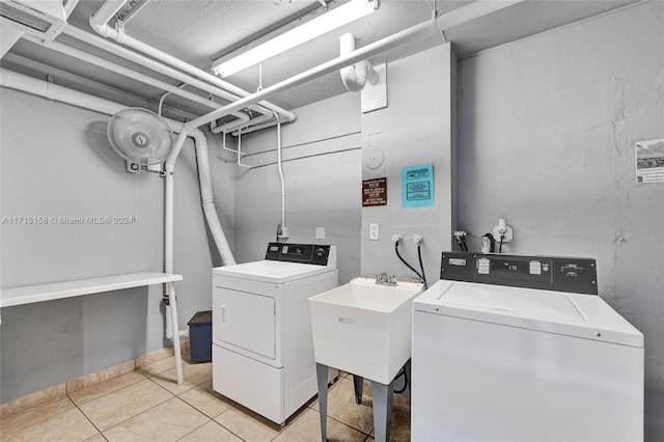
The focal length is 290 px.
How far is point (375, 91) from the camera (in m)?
2.160
